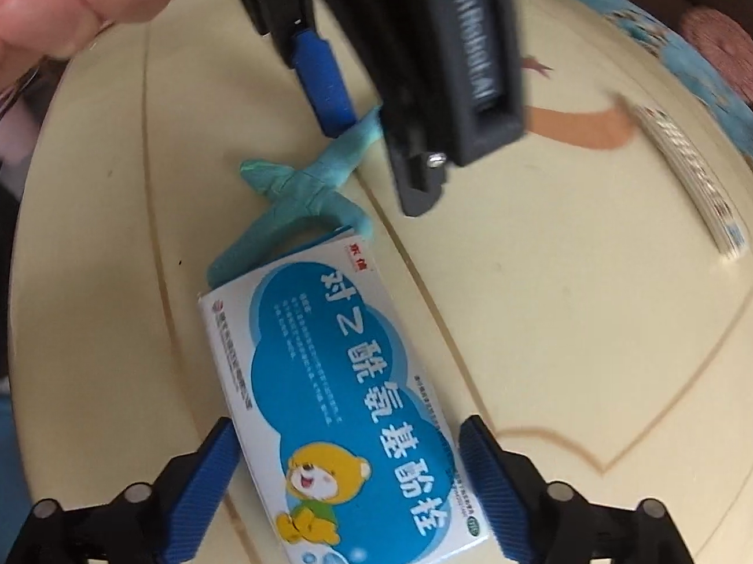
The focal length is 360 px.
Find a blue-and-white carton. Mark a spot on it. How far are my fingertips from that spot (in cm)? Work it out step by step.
Where the fingertips would meet: pixel (351, 427), depth: about 12.9 cm
Blue-and-white carton: pixel (345, 435), depth: about 9.3 cm
Ahead = object depth - fingertip depth = 9.3 - 12.9 = -3.6 cm
Right of the fingertips: about -0.2 cm
Down from the fingertips: about -0.8 cm
Distance = sqrt(ahead^2 + right^2 + down^2) = sqrt((-3.6)^2 + (-0.2)^2 + (-0.8)^2) = 3.7 cm
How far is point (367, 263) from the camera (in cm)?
10.7
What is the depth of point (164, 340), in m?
0.124
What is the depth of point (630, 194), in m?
0.150
